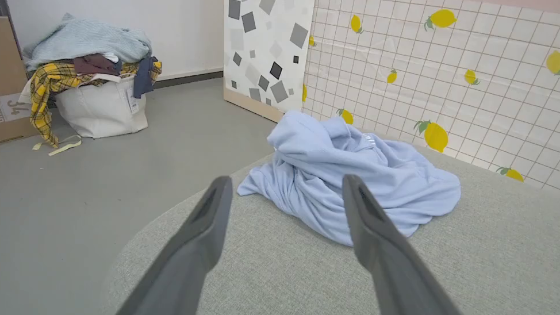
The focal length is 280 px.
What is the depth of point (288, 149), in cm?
32.5
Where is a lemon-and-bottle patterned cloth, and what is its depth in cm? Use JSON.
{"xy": [56, 77], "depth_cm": 96.0}
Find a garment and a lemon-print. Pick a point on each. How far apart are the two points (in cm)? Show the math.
Garment: at (81, 37), depth: about 101.1 cm
Lemon-print: at (436, 136), depth: about 95.7 cm
Gap across the image: about 132.0 cm
Depth gap = 101.1 - 95.7 = 5.4 cm
Straight-line distance = sqrt(gap across the image^2 + depth gap^2) = sqrt(132.0^2 + 5.4^2) = 132.1 cm
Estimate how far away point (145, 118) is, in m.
1.298
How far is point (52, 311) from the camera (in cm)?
58.3
